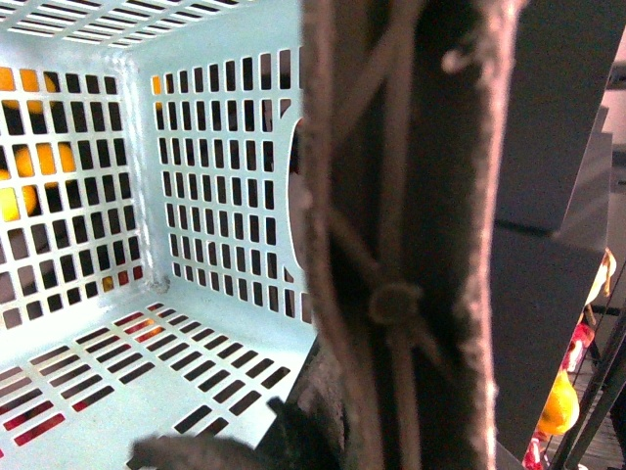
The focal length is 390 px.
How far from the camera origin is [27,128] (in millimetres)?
254

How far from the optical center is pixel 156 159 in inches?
12.56

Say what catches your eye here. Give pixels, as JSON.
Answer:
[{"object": "brown ribbed handle", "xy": [391, 244]}]

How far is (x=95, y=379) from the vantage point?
26.5 cm

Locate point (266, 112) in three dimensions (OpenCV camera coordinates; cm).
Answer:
(-3.1, -8.6, 26.1)

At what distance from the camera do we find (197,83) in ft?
0.93

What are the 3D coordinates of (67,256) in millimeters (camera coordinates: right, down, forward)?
(-189, 12, 297)

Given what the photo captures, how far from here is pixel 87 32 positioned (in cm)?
24.7

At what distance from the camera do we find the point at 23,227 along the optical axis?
264mm

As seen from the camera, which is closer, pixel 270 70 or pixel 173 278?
pixel 270 70

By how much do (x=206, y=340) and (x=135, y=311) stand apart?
0.253ft

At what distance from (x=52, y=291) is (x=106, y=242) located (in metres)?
0.05

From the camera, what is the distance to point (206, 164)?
0.975ft

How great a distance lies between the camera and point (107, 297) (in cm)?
32.9

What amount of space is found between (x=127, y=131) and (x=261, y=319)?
0.18 m

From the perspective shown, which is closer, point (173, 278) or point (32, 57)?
point (32, 57)

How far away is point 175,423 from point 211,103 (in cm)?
21.5
